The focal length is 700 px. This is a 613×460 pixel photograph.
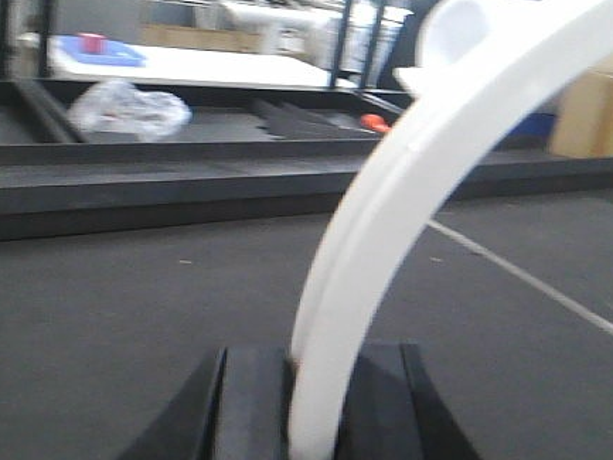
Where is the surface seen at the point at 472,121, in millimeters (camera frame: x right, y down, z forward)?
(23, -15, 97)

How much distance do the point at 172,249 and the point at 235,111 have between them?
950mm

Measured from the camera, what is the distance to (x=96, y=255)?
926 millimetres

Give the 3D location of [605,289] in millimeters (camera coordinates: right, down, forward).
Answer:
(466, 92, 1115)

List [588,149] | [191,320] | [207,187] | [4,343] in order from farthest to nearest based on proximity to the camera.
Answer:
1. [588,149]
2. [207,187]
3. [191,320]
4. [4,343]

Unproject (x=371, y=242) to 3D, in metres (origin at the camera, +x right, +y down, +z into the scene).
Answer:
(0.010, 0.002, 0.105)

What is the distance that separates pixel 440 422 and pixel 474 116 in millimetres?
43

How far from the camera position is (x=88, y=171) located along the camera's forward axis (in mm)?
1148

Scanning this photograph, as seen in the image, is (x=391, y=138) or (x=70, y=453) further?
(x=70, y=453)

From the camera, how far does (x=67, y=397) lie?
667mm

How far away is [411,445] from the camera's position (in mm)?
93

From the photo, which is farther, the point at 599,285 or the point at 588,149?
the point at 588,149

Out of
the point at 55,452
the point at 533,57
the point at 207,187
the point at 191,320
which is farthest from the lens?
the point at 207,187

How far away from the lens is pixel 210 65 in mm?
2211

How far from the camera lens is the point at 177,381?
71.7 cm

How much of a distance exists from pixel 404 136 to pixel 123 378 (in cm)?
65.2

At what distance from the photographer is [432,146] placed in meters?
0.099

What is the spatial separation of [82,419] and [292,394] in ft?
1.947

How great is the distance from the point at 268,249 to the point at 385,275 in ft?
3.042

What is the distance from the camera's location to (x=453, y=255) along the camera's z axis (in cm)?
113.9

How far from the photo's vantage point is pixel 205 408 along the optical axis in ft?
0.332

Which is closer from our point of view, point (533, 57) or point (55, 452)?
point (533, 57)
